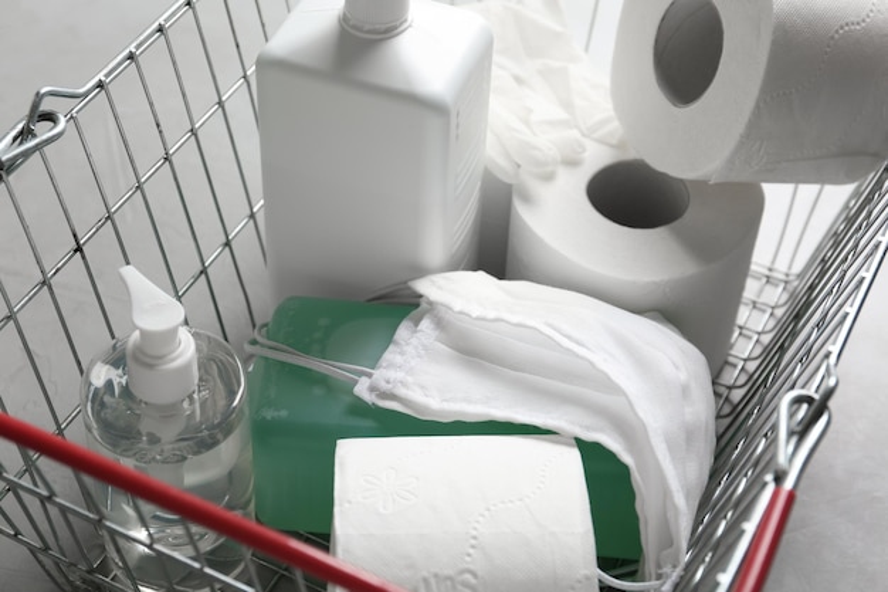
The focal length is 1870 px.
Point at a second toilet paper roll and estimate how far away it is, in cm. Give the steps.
Position in the image: (640, 242)
Edge pixels: (512, 205), (745, 273)
Size in pixels = √((745 − 512)² + (273 − 205)²) = 243 px
Actual size ≈ 11.2 cm
Depth = focal length × actual size ÷ size in pixels = 1870 × 11.2 ÷ 243 = 86.2 cm
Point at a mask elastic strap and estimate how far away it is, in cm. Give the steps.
Position in the image: (302, 358)
Edge pixels: (247, 341), (372, 375)
Size in pixels = √((372 − 247)² + (375 − 341)²) = 130 px
Actual size ≈ 5.7 cm
Depth = focal length × actual size ÷ size in pixels = 1870 × 5.7 ÷ 130 = 82.0 cm
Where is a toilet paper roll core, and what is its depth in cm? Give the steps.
Position in the image: (637, 195)
Edge pixels: (586, 186), (687, 205)
Size in pixels = √((687 − 586)² + (205 − 186)²) = 103 px
Actual size ≈ 5.0 cm
Depth = focal length × actual size ÷ size in pixels = 1870 × 5.0 ÷ 103 = 90.8 cm
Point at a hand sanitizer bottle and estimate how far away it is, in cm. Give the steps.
Position in the image: (169, 439)
Edge pixels: (135, 269), (183, 589)
Size in pixels = √((183 − 135)² + (589 − 269)²) = 324 px
Actual size ≈ 13.5 cm
Depth = focal length × actual size ÷ size in pixels = 1870 × 13.5 ÷ 324 = 77.9 cm
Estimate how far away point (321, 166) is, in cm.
82.4
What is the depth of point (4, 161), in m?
0.732
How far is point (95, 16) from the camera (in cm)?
111.8
